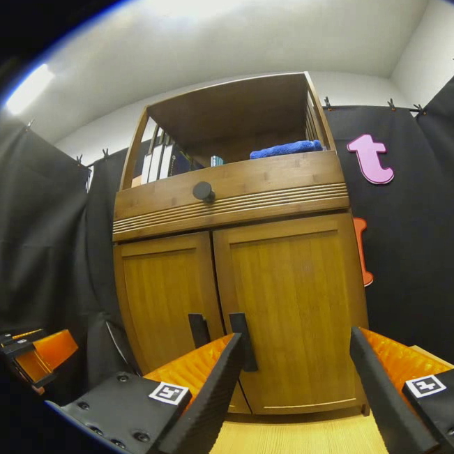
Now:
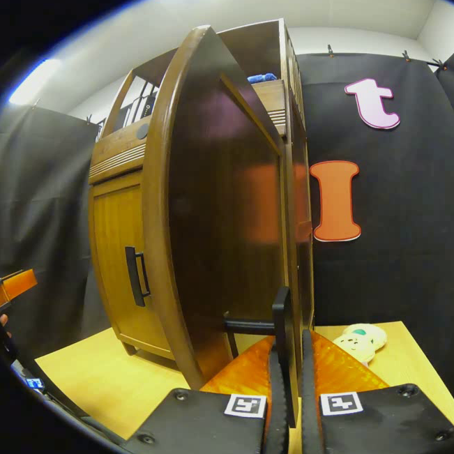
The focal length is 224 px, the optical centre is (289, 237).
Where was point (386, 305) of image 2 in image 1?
[402, 334]
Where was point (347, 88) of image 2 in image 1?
[349, 146]
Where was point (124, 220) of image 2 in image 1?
[173, 285]
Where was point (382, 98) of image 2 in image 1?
[378, 153]
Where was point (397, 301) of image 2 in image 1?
[411, 329]
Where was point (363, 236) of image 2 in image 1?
[375, 281]
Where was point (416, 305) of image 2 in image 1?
[426, 330]
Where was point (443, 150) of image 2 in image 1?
[431, 197]
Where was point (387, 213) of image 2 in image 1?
[392, 257]
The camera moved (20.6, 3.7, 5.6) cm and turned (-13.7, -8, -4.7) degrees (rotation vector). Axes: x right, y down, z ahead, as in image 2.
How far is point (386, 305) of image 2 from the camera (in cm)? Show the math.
Same point in image 1: (402, 334)
Lens distortion: too large to triangulate
Estimated depth ≈ 81.9 cm
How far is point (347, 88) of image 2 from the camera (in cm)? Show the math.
Same point in image 1: (349, 146)
Lens distortion: too large to triangulate
Estimated depth ≈ 72.1 cm
